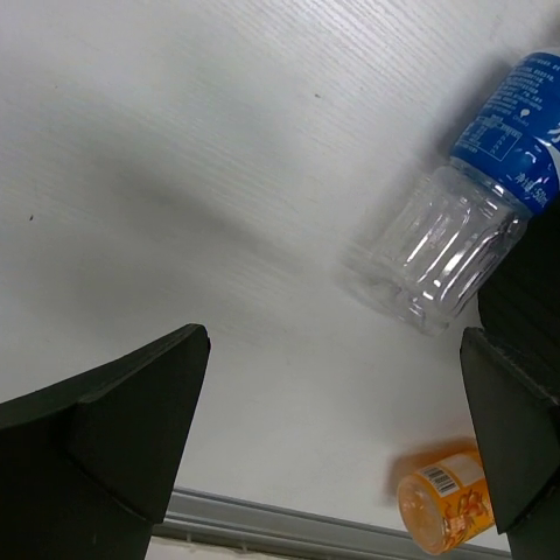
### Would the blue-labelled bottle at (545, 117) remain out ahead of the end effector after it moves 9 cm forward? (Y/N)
Y

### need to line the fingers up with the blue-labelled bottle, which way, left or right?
It's right for the blue-labelled bottle.

